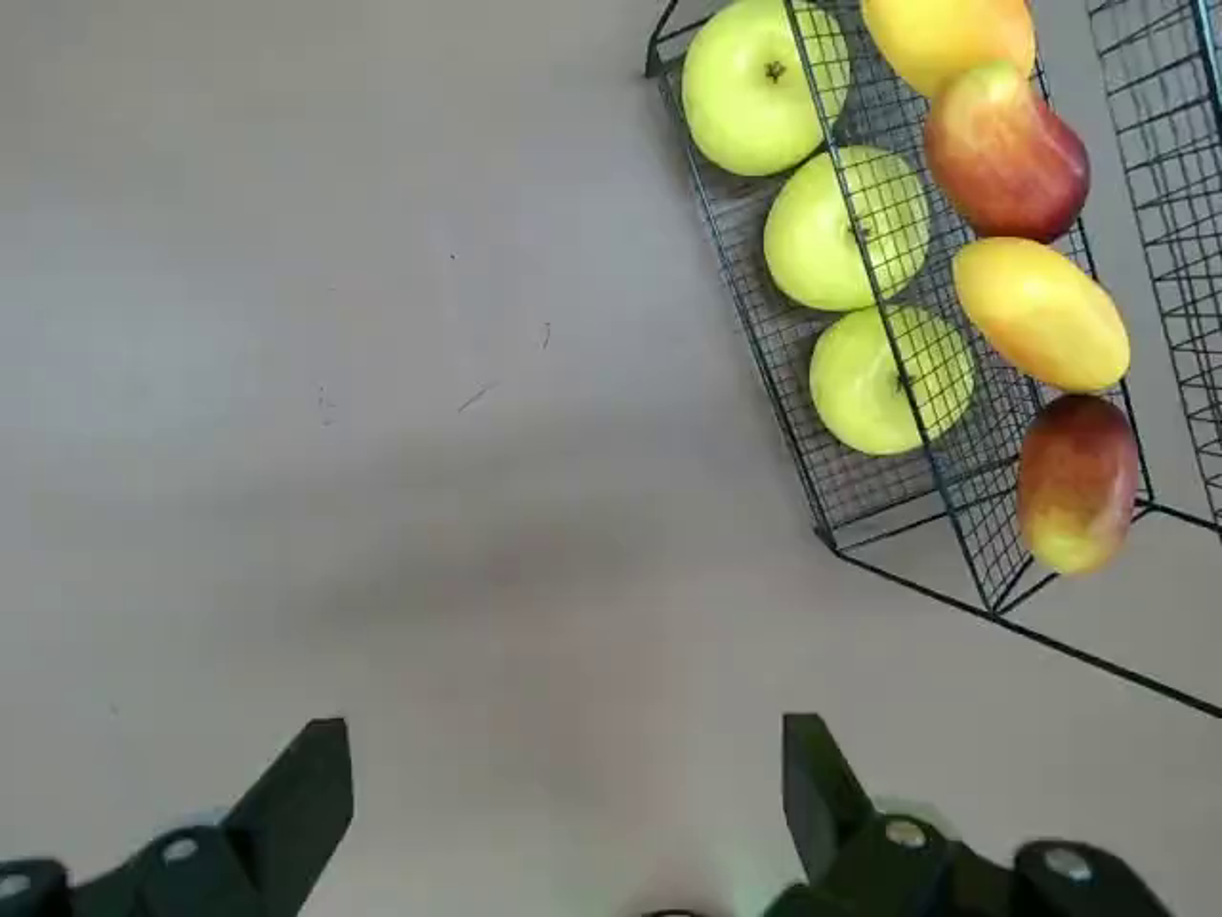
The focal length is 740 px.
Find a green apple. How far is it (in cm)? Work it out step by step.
Pixel: (812, 249)
Edge pixels: (766, 228), (928, 228)
Size in the image = 928 - 766 = 162 px
Physical size: about 10.5 cm
Distance from the camera = focal length * physical size / size in the image = 740 * 10.5 / 162 = 48.0 cm
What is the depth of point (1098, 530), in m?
0.38
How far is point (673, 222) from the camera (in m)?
0.58
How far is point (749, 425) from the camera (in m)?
0.60
